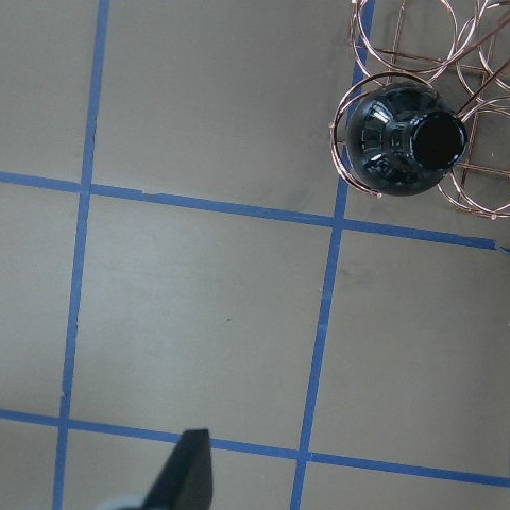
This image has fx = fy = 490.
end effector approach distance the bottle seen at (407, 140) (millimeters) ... 73
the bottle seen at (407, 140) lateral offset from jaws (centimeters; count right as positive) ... +2.7
